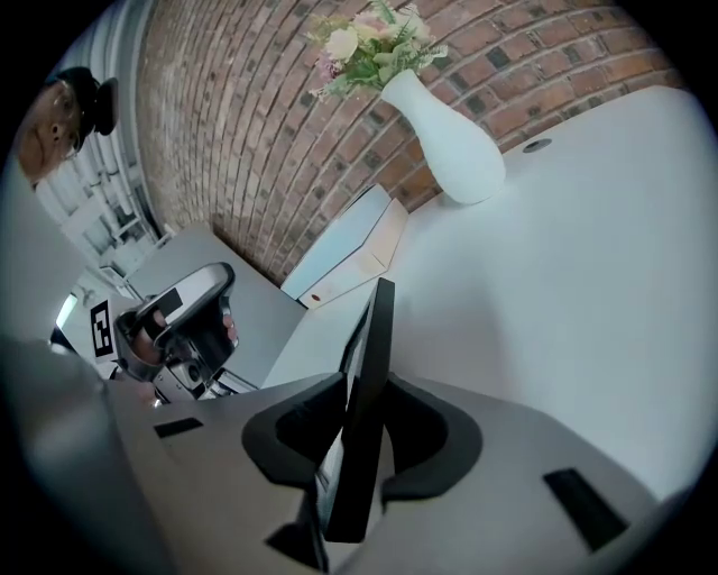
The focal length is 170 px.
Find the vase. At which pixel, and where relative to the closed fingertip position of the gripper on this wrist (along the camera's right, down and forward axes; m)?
(449,146), offset (0.124, -0.243, 0.065)

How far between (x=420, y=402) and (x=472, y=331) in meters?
0.07

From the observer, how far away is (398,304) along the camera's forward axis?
0.20m

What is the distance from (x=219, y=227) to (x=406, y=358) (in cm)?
118.8

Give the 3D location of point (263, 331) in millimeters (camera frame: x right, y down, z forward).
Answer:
(-517, 225, 804)

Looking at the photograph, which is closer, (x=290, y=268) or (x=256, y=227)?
(x=256, y=227)

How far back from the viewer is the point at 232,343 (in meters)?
0.17

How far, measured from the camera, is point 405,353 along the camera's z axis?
0.475 ft

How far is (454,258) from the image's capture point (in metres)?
0.18

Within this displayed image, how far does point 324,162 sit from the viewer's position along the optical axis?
40.6 cm

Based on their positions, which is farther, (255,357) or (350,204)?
(255,357)

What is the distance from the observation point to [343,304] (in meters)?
0.35

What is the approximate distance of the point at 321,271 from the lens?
359mm

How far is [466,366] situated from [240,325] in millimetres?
949

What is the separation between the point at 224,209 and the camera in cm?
67.4

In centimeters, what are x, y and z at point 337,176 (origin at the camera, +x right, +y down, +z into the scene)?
(-7.0, -32.1, 43.1)

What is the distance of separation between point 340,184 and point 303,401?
522 millimetres

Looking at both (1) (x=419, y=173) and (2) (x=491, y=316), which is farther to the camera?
(1) (x=419, y=173)
